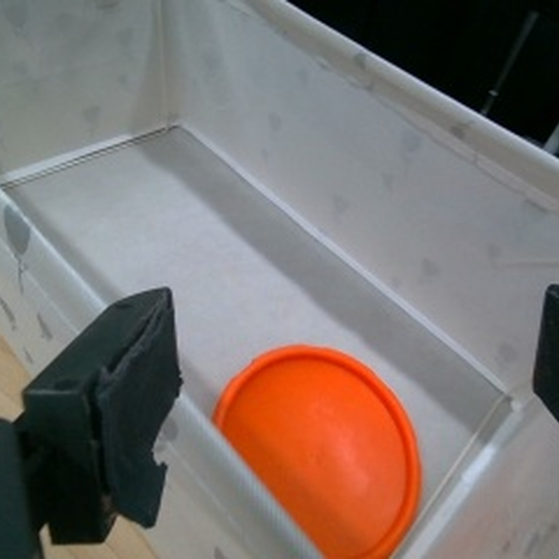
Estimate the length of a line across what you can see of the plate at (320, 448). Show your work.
Real size ≈ 14.7 cm
Edges: (260, 357), (407, 532)
Size in pixels = sqrt((407 - 260)^2 + (532 - 357)^2) = 229 px
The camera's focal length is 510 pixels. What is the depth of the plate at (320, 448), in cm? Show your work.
Depth = focal length * real size / size in pixels = 510 * 14.7 / 229 = 32.7 cm
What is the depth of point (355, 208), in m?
0.45
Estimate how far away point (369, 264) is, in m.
0.46
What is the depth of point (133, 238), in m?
0.45
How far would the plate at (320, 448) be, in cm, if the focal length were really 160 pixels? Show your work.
Depth = focal length * real size / size in pixels = 160 * 14.7 / 229 = 10.3 cm
